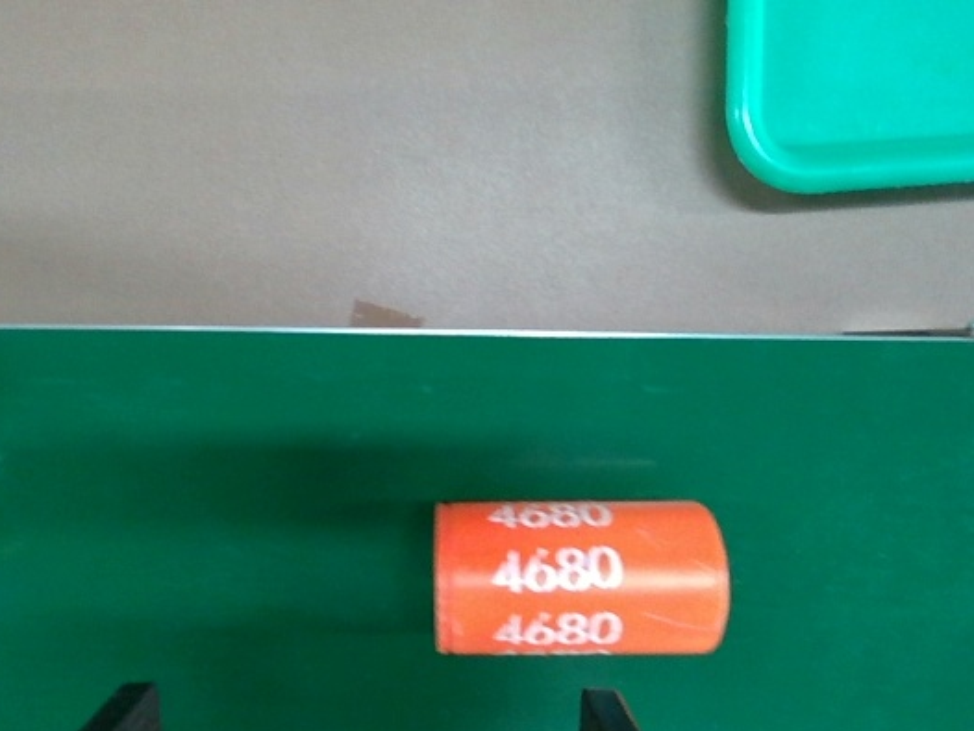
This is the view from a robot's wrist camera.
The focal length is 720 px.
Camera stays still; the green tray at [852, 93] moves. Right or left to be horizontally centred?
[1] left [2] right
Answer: 1
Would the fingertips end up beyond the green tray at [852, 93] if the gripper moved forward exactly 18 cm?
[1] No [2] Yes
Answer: 2
